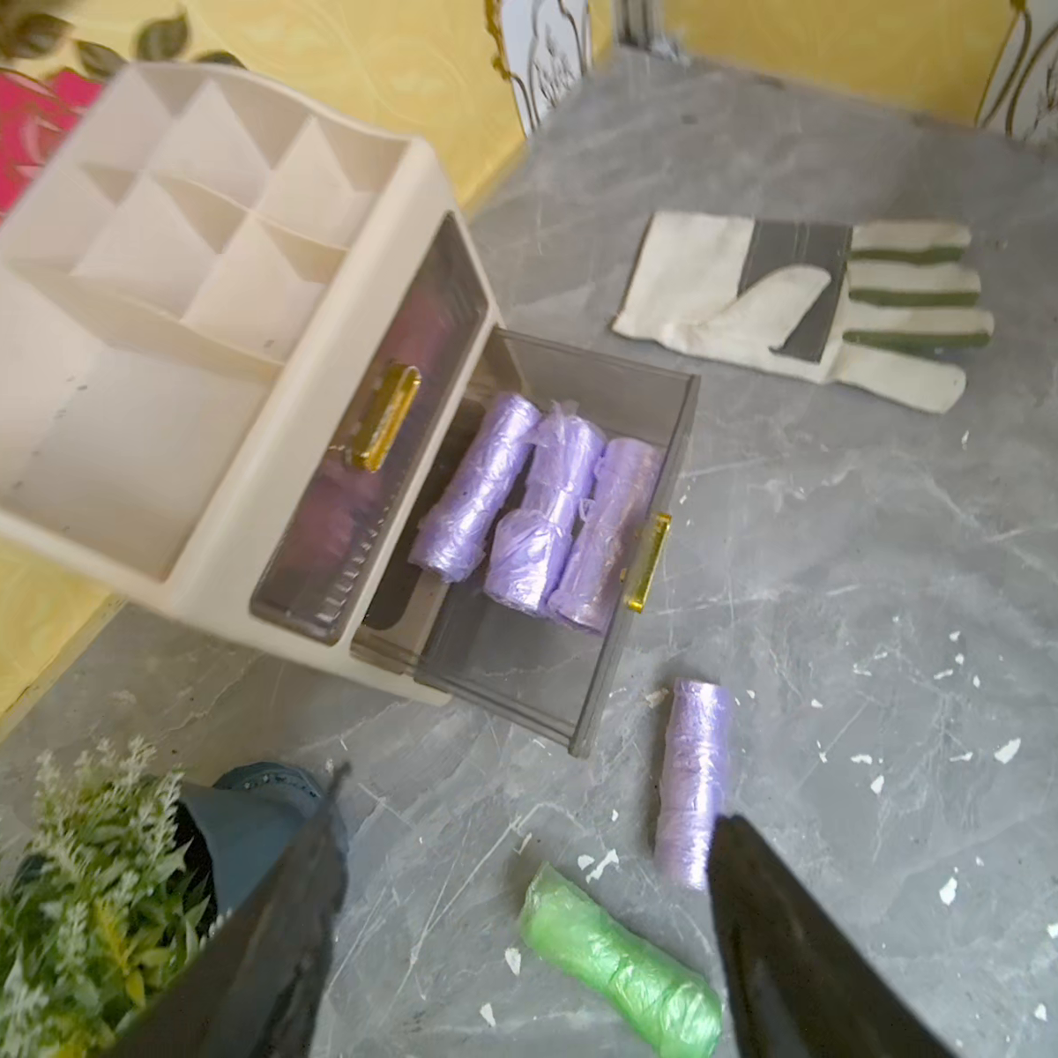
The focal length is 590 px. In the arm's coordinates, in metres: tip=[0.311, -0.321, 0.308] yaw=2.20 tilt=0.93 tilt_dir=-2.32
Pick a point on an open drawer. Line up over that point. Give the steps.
Open drawer: pixel (589, 367)
Going straight down, the gripper lands at: (635, 817)
Gap right in the picture ≈ 0.002 m
Gap up in the picture ≈ 0.208 m
Picture right, in the arm's axes = (cos(yaw), sin(yaw)) = (cos(2.20), sin(2.20)) = (-0.589, 0.808)
Picture up, in the arm's axes = (-sin(yaw), cos(yaw)) = (-0.808, -0.589)
Move = gap right · picture right + gap up · picture up = 0.002 · (-0.589, 0.808) + 0.208 · (-0.808, -0.589) = (-0.169, -0.121) m
Target = tip + move = (0.311, -0.321) + (-0.169, -0.121) = (0.142, -0.442) m
Length of the move = √((-0.169)² + (-0.121)²) = 0.208 m
Lined up already (within 0.02 m)? 0.208 ≥ 0.02, so no
